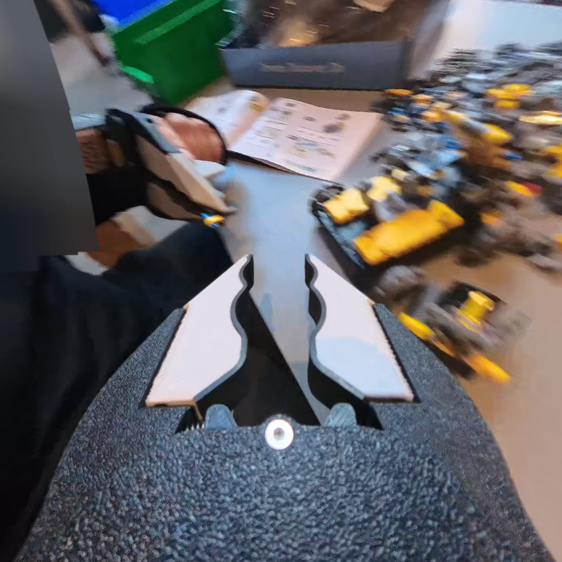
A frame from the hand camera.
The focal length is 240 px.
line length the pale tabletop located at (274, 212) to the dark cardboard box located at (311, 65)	26.9 cm.
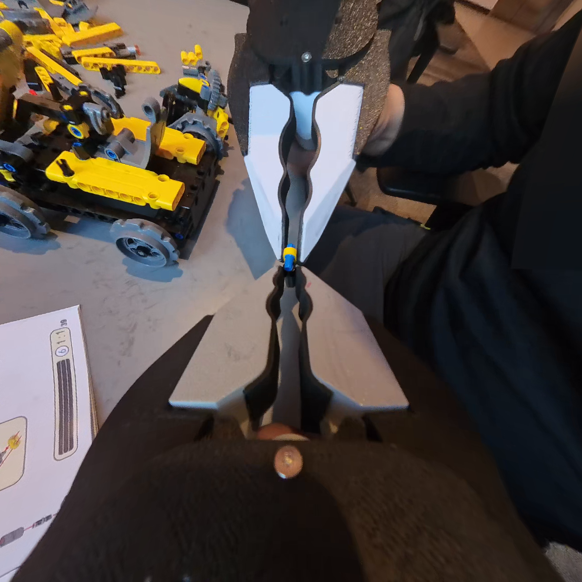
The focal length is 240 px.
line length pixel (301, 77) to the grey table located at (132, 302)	17.4 cm.
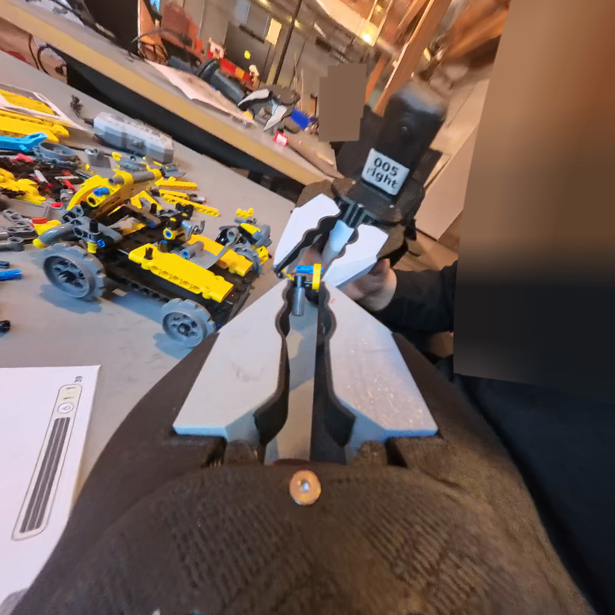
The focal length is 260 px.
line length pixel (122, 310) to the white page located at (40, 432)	9.2 cm.
